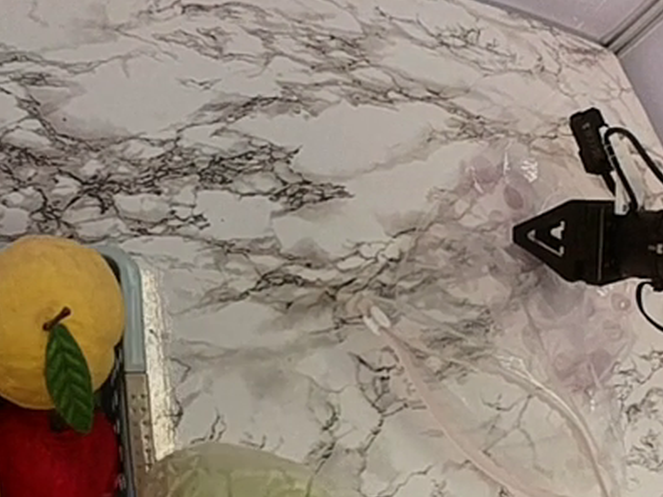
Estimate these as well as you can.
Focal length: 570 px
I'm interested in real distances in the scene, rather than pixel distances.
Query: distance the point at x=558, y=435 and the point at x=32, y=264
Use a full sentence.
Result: In the real scene, the point at x=558, y=435 and the point at x=32, y=264 are separated by 0.409 m, point to point.
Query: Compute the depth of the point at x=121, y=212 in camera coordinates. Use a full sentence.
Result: The camera sees the point at x=121, y=212 at a depth of 0.370 m.
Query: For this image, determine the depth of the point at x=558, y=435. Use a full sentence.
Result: From where the picture was taken, the point at x=558, y=435 is about 0.429 m away.
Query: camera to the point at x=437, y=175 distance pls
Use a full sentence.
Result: The camera is separated from the point at x=437, y=175 by 0.503 m.
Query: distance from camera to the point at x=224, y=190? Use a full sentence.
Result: Seen from the camera, the point at x=224, y=190 lies at a depth of 0.409 m.
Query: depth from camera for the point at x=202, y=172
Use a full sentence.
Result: Along the camera's viewing axis, the point at x=202, y=172 is 0.410 m out.
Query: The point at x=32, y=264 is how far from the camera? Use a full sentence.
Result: Measured from the camera, the point at x=32, y=264 is 0.207 m away.
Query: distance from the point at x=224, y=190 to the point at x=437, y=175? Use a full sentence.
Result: Measured point to point, the point at x=224, y=190 and the point at x=437, y=175 are 0.198 m apart.
